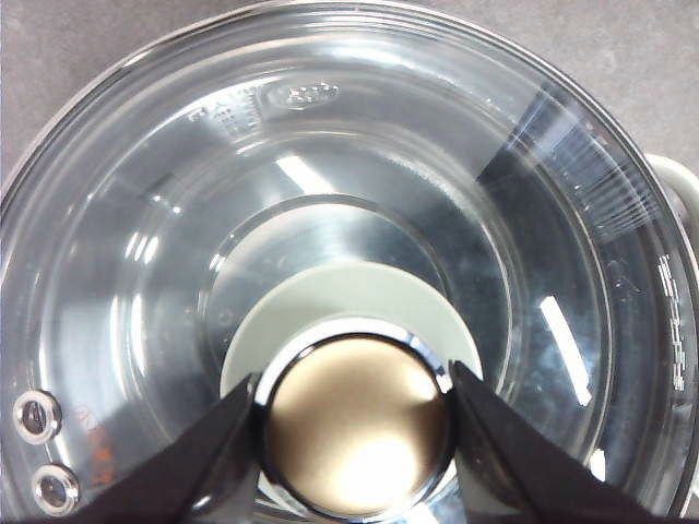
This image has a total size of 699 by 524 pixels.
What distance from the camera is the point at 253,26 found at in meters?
0.159

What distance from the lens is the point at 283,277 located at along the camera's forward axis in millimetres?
276

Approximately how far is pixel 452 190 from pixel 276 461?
0.608 ft

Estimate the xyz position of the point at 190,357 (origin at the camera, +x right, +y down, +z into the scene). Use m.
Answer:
(-0.091, 0.051, 0.263)

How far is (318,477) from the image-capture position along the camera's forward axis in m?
0.108

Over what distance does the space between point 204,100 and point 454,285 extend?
6.50 inches

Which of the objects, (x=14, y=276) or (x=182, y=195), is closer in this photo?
(x=14, y=276)

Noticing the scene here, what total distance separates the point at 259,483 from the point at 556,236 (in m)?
0.152

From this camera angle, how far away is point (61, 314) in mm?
181

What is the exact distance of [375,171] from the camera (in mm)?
258

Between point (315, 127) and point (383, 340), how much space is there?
0.452 feet

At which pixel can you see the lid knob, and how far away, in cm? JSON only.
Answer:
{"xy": [358, 424], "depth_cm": 10.9}

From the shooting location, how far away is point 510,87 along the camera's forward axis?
0.569ft

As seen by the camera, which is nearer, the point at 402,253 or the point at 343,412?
the point at 343,412

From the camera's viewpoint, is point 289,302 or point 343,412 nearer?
point 343,412

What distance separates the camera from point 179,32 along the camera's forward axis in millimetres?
157

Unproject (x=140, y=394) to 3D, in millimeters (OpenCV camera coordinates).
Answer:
(-105, 63, 234)

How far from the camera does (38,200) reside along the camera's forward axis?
0.159m
